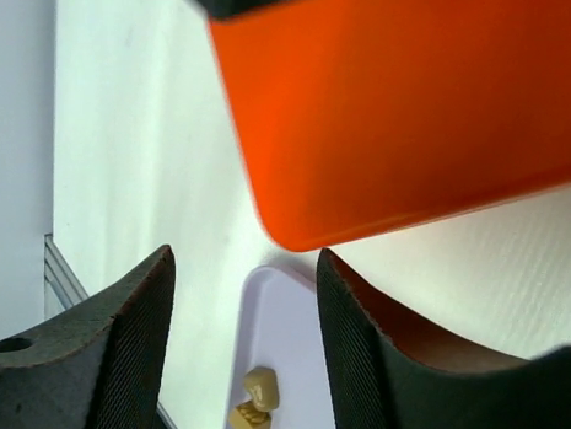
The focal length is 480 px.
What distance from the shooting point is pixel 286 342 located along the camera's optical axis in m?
0.30

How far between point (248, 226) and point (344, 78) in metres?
0.17

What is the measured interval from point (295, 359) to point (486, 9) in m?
0.23

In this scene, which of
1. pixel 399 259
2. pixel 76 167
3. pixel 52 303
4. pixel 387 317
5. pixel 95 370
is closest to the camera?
pixel 95 370

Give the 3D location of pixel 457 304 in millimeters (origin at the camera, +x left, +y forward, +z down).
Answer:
(-75, 217, 39)

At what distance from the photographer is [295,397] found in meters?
0.31

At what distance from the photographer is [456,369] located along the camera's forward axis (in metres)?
0.07

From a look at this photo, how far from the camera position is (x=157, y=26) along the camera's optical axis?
37.3 centimetres

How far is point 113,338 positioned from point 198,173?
281 mm

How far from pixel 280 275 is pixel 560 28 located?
214mm

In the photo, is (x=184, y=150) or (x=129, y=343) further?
(x=184, y=150)

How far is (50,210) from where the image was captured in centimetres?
67.9

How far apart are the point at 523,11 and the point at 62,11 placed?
0.55 metres

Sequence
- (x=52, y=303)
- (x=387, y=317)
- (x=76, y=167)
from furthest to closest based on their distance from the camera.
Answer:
1. (x=52, y=303)
2. (x=76, y=167)
3. (x=387, y=317)

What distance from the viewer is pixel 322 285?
139mm

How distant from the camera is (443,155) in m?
0.14

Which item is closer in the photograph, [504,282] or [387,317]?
[387,317]

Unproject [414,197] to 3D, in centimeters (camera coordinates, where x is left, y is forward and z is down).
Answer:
(-3.9, 14.9, -0.5)

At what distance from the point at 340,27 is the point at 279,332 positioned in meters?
0.20

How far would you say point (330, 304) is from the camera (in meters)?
0.12

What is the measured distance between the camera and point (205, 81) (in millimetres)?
334

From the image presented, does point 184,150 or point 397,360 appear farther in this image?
point 184,150

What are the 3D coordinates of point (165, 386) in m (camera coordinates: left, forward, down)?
(0.114, 0.452, 0.163)
